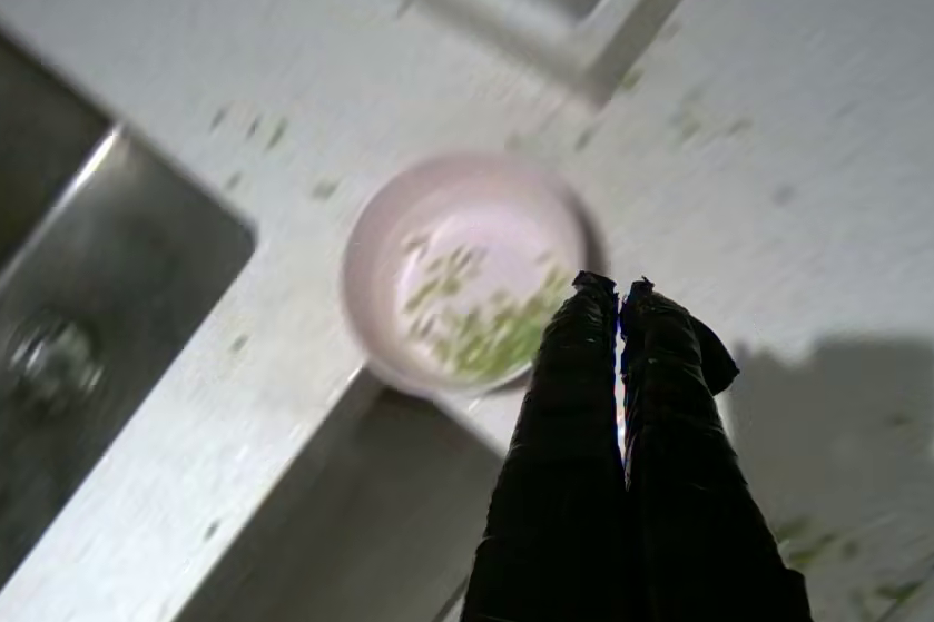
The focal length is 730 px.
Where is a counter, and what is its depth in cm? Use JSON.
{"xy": [884, 126], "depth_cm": 38.7}
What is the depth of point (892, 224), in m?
0.37
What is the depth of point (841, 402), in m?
0.36
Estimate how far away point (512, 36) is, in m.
0.39
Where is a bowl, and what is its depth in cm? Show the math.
Position in the image: (468, 269)
Edge pixels: (386, 383), (535, 163)
Size in the image = sqrt((535 - 386)^2 + (383 - 163)^2) = 266 px
Real size ≈ 15.2 cm
Distance from the camera = focal length * real size / size in the image = 730 * 15.2 / 266 = 41.7 cm
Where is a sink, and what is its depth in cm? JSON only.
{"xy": [39, 347], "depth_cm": 71.5}
